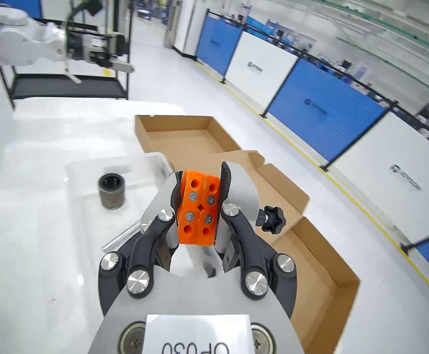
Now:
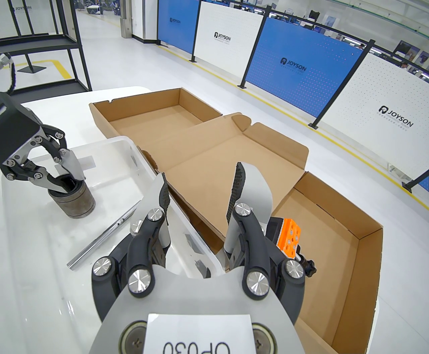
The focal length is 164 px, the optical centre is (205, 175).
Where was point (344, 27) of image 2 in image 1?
[373, 80]
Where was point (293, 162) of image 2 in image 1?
[294, 205]
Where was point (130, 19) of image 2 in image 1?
[175, 32]
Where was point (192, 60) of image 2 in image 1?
[222, 82]
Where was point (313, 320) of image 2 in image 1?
hidden
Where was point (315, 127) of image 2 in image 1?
[326, 170]
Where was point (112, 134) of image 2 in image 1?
[151, 148]
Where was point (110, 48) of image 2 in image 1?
[151, 54]
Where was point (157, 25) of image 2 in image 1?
[197, 43]
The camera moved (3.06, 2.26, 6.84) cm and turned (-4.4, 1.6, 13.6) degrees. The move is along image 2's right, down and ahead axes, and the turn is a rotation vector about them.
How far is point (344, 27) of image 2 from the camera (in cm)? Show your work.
In image 1: (373, 80)
Lens distortion: too large to triangulate
Estimated depth ≈ 222.6 cm
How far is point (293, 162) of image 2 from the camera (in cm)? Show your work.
In image 1: (294, 205)
Lens distortion: small
Corrected for the turn = (294, 205) rotated by (4.4, -1.6, -13.6) degrees = (291, 171)
Disparity in y = 171 - 162 = 9 px, too small to triangulate
Estimated depth ≈ 41.6 cm
